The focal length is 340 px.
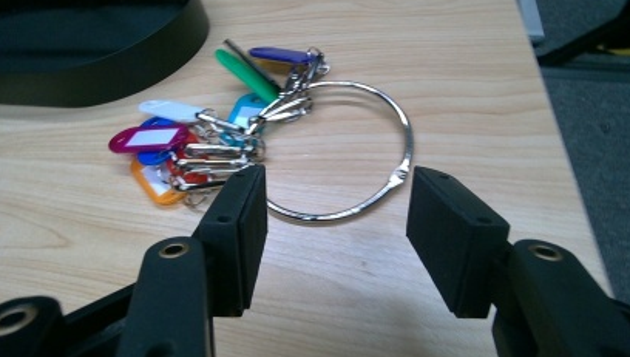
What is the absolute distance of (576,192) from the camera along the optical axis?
0.466 ft

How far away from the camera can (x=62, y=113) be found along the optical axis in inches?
8.98

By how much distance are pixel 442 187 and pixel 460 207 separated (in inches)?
0.46

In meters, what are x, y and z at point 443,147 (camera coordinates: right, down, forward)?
(0.064, -0.015, 0.166)

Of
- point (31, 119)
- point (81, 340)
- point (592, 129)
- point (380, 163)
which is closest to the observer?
point (81, 340)

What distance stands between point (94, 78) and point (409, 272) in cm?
22.2

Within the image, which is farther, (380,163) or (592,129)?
(592,129)

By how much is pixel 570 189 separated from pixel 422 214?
91 mm

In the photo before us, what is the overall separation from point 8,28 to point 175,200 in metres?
0.327

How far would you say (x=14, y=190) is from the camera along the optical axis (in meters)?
0.188

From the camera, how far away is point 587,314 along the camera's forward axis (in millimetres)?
52

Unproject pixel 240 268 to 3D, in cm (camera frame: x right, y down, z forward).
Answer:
(-1.7, 2.0, 7.5)

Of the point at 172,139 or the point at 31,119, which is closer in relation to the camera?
the point at 172,139

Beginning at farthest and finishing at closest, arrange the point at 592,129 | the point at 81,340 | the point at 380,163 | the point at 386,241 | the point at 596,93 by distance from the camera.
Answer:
the point at 596,93 > the point at 592,129 > the point at 380,163 > the point at 386,241 > the point at 81,340

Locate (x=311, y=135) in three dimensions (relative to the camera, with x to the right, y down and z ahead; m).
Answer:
(-0.002, -0.024, 0.183)

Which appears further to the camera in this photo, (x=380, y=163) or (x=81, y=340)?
(x=380, y=163)

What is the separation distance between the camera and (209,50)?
0.253 metres

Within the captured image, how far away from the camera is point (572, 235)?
13.1 centimetres

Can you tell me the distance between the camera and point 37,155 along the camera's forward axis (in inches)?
8.04

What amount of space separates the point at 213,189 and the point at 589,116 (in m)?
1.160

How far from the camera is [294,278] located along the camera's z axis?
13.5 cm

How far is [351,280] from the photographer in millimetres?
131
